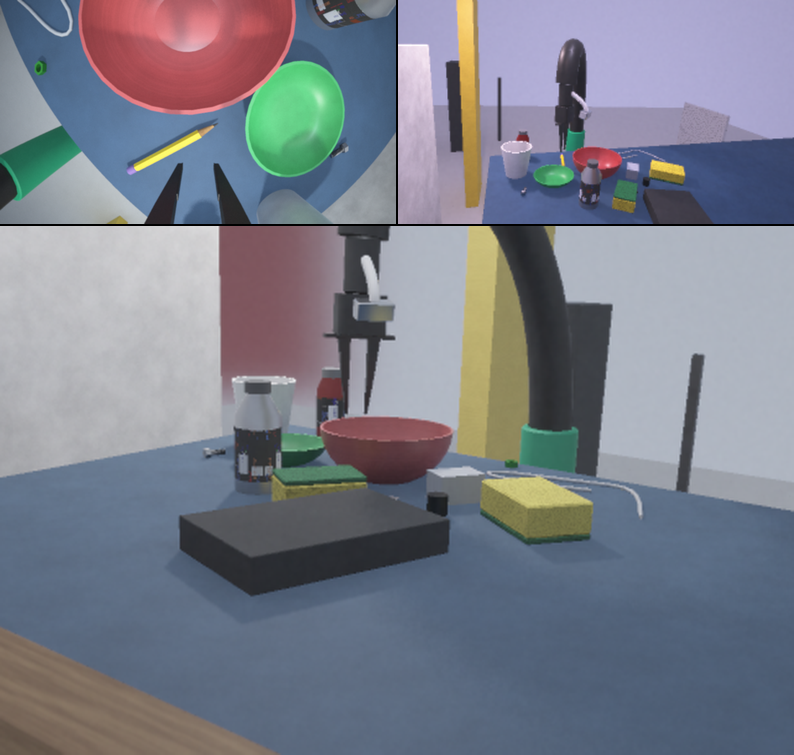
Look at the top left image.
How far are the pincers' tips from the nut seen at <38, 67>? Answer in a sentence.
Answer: Right now, the nut seen at <38, 67> is 0.230 metres from the gripper tips.
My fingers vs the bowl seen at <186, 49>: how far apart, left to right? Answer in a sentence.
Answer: Measured left/right from the fingertips, the bowl seen at <186, 49> sits 0.012 metres left.
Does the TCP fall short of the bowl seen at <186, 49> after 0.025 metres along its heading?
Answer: Yes.
